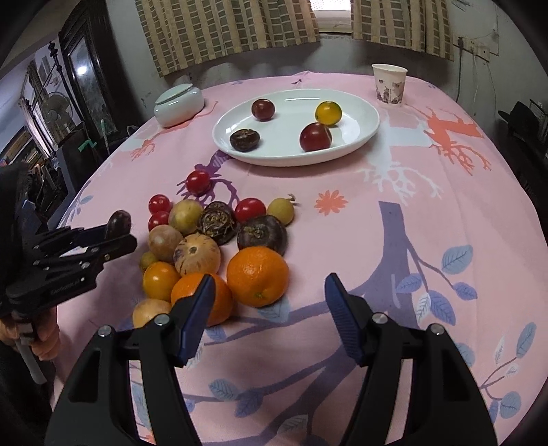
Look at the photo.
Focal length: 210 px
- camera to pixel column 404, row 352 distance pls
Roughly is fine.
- 6 cm.
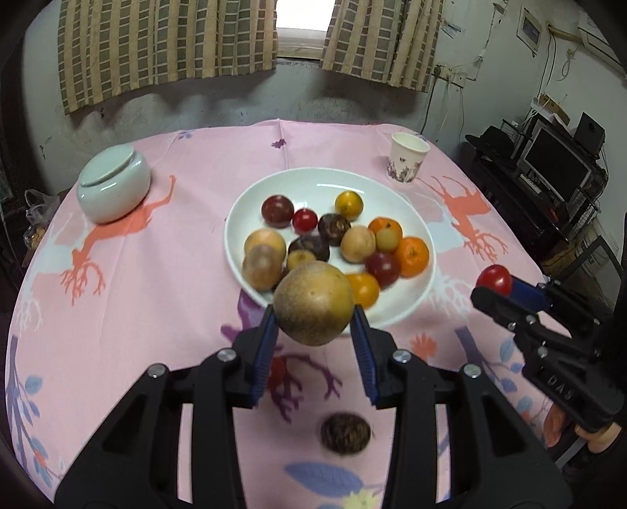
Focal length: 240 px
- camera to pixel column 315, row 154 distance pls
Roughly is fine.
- 42 cm.
